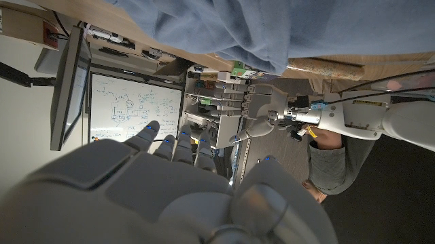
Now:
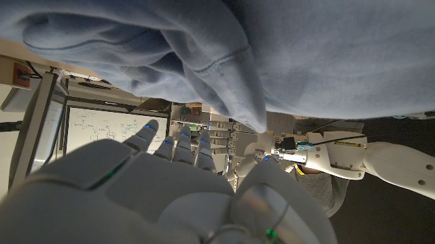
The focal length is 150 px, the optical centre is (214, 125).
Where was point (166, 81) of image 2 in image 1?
[189, 23]
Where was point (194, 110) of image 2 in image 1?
[209, 84]
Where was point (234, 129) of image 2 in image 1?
[249, 91]
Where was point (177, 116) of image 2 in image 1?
[192, 90]
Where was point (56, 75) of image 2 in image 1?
[82, 30]
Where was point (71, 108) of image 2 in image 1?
[94, 75]
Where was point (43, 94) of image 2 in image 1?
[73, 48]
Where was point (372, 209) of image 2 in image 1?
[384, 193]
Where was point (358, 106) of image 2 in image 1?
[389, 22]
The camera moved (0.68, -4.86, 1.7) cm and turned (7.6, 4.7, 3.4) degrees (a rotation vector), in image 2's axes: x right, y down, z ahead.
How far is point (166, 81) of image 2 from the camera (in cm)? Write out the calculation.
In image 1: (189, 23)
Lens distortion: small, but non-square pixels can throw off triangulation
Depth by eye ≈ 23.4 cm
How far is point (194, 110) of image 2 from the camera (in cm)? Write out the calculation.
In image 1: (209, 84)
Lens distortion: small
With the camera's turn undone = (209, 84) rotated by (-7.6, -4.7, -3.4) degrees = (195, 105)
Disparity in y = 105 - 110 = -5 px, too small to triangulate
Depth by eye ≈ 243.6 cm
